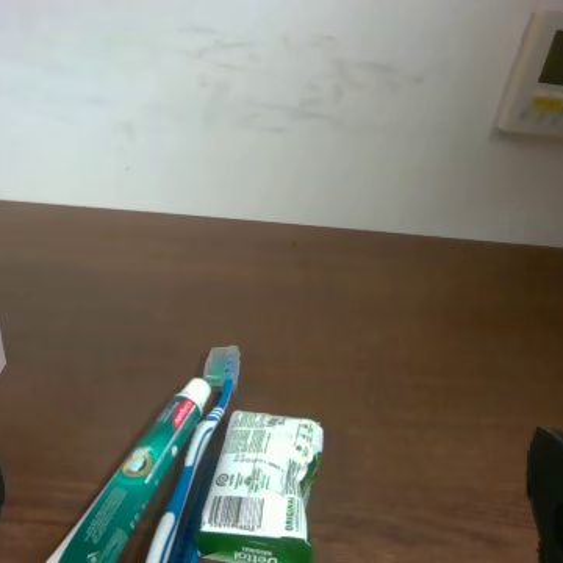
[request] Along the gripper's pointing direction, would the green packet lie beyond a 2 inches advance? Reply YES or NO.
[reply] YES.
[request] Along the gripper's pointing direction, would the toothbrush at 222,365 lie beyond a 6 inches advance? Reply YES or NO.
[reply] YES.
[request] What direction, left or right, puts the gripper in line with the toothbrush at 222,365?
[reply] left
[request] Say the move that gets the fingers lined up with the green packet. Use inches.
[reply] 0.2 right; 5.1 down
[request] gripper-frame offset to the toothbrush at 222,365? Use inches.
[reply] 0.7 left; 5.3 down; 9.1 forward
